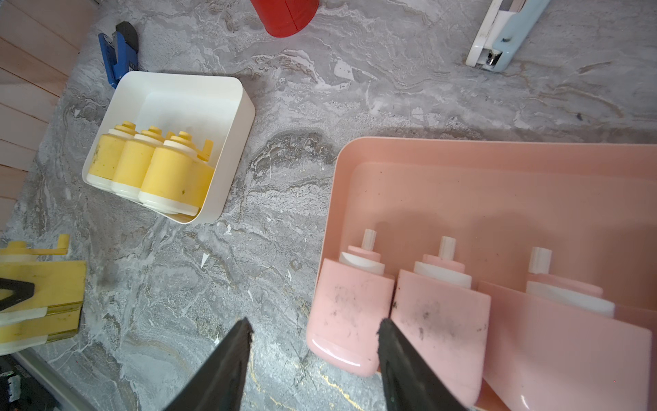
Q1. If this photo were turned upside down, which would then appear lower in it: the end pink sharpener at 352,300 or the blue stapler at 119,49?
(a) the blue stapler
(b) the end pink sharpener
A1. a

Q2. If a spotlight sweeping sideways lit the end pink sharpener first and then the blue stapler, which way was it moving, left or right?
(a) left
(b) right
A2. a

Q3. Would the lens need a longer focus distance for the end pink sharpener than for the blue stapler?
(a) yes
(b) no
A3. b

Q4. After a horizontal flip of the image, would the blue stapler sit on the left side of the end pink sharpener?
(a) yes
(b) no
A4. b

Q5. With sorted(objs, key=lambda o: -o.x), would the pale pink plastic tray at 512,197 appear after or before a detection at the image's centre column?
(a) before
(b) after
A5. a

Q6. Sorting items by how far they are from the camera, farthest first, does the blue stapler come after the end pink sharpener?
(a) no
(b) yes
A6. a

